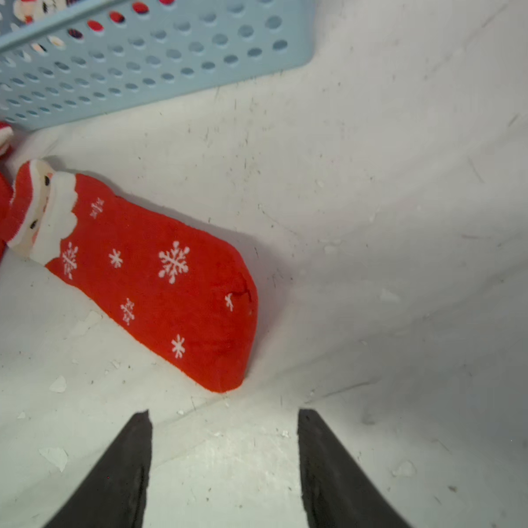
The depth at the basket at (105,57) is 0.182 m.
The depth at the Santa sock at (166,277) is 0.193 m.
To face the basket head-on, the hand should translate 0.073 m left and 0.109 m up.
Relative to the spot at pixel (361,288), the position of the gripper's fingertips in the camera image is lower.
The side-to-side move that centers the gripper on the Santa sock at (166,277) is 0.037 m left.
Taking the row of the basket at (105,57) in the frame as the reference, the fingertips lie below it.
